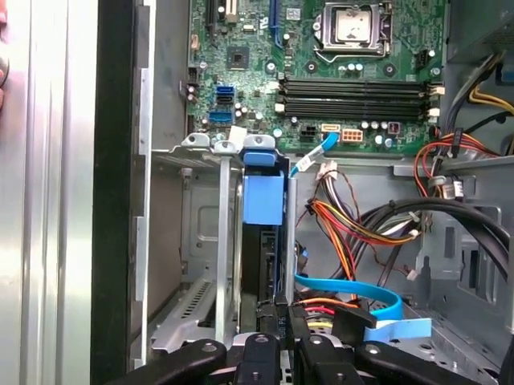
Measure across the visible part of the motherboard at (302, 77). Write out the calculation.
True size ≈ 24.5 cm
Opposite edges: (189, 77), (441, 77)
Apparent size = 441 - 189 = 252 px
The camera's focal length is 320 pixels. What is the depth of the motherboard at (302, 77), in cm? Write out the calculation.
Distance = focal length * true size / apparent size = 320 * 24.5 / 252 = 31.1 cm
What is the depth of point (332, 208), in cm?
27.4
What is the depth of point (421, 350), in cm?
22.9
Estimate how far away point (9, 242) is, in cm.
34.7
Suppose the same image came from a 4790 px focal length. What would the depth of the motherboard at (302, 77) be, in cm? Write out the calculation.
Distance = focal length * true size / apparent size = 4790 * 24.5 / 252 = 465.7 cm
